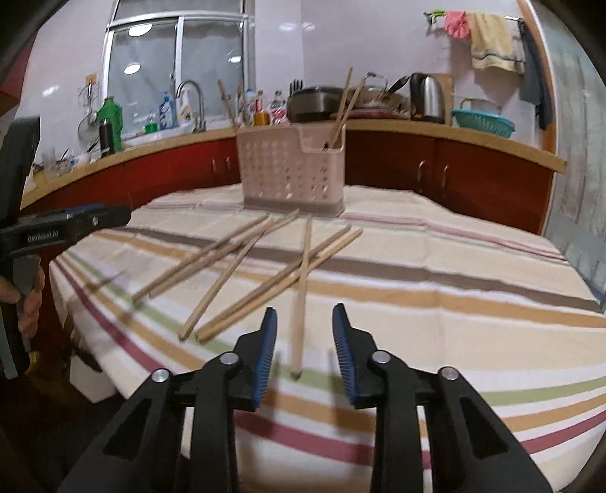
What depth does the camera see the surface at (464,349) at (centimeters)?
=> The surface at (464,349) sits about 13.2 cm away.
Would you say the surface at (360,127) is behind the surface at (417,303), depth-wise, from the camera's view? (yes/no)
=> yes
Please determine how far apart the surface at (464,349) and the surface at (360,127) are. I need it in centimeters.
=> They're about 80.5 cm apart.
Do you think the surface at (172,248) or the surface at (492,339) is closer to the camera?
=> The closer one is the surface at (492,339).
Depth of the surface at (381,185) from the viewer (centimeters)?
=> Somewhere near 76.5 cm.
